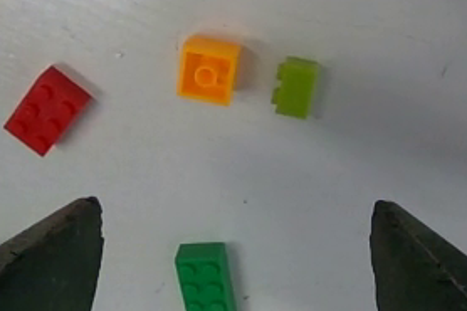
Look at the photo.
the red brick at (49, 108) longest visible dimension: 3cm
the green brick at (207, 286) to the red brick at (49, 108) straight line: 8cm
